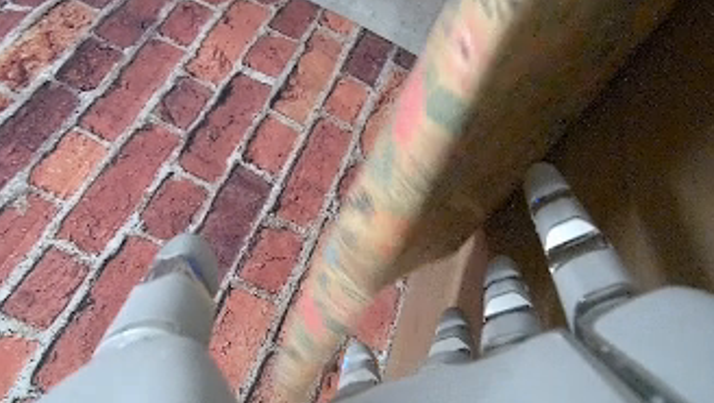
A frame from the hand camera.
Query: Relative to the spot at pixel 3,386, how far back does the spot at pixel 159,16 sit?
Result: Around 0.322 m.
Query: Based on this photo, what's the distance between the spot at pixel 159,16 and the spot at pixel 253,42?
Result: Around 0.144 m.
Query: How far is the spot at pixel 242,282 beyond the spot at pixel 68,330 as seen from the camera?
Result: Around 0.078 m.
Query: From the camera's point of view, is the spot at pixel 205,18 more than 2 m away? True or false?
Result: False.
